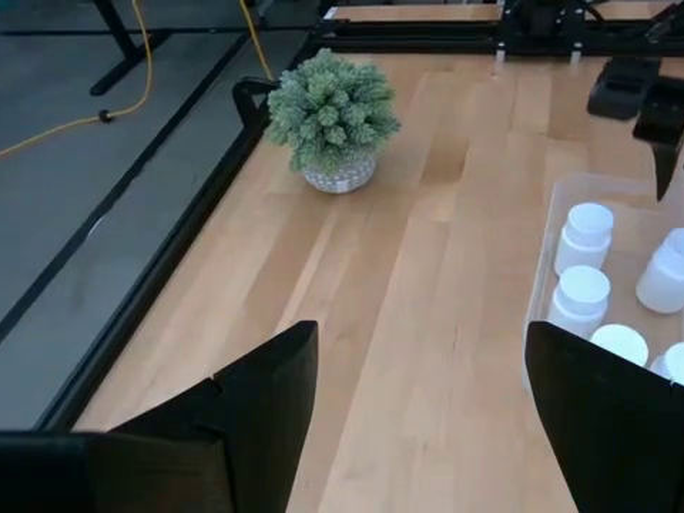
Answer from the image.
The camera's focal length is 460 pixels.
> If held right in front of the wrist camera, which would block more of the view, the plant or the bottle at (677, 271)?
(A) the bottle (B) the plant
(B)
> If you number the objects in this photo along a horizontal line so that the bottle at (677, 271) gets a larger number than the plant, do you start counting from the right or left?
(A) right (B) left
(B)
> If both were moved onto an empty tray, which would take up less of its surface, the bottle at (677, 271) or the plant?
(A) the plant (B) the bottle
(B)
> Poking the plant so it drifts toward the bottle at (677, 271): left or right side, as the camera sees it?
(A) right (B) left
(B)
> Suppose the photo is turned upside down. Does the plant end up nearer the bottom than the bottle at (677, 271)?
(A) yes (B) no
(A)
